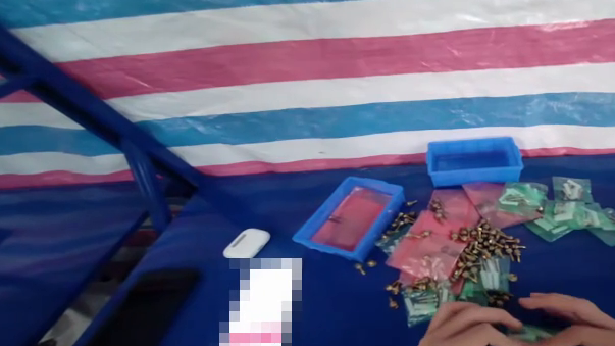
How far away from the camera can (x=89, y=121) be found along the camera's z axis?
0.62m

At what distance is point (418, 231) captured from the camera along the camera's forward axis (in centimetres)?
42.3

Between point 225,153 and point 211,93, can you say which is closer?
point 211,93

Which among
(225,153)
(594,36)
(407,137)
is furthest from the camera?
(225,153)

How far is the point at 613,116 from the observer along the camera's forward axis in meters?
0.36

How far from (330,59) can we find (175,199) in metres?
0.53

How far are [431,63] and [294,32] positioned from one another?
0.594ft

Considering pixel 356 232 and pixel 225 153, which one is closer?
pixel 356 232

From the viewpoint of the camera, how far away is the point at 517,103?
0.42 m

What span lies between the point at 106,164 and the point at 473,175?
2.175 feet

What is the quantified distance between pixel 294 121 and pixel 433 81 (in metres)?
0.24

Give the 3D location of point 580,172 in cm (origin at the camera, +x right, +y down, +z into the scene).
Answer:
(49.8, 0.4, 47.6)

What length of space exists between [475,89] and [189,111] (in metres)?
0.44

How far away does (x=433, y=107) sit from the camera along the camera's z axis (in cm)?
47.0

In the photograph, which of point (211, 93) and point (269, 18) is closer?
point (269, 18)

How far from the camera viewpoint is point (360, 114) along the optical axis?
0.52 metres

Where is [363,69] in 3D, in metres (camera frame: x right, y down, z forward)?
(0.075, -0.195, 0.458)

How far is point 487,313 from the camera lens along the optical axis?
265 millimetres

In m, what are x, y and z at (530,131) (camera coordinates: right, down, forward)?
(0.374, -0.096, 0.466)

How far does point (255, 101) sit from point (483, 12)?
368 millimetres

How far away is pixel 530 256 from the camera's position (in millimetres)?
347

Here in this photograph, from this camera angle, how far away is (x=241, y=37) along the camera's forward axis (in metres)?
0.46

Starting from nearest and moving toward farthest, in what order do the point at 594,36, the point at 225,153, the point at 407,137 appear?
the point at 594,36, the point at 407,137, the point at 225,153
